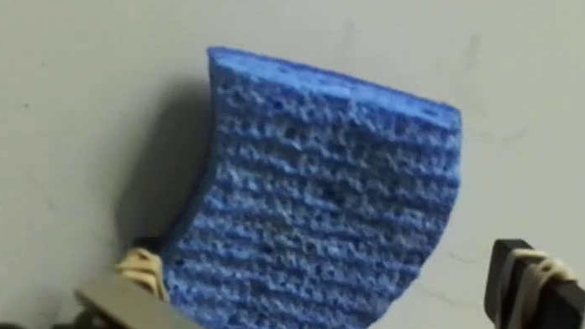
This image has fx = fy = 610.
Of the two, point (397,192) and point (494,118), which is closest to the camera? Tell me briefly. Point (397,192).
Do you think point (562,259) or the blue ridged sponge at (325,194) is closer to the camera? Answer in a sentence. The blue ridged sponge at (325,194) is the nearer one.
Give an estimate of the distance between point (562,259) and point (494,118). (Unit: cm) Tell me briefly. About 6.4 cm.
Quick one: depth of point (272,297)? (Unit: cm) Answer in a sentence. That's 16.0 cm.
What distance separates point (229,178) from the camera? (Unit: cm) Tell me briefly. Estimated at 14.5 cm.
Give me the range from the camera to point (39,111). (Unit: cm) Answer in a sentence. The depth is 14.7 cm.
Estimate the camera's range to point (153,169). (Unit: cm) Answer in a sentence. It's 16.2 cm away.
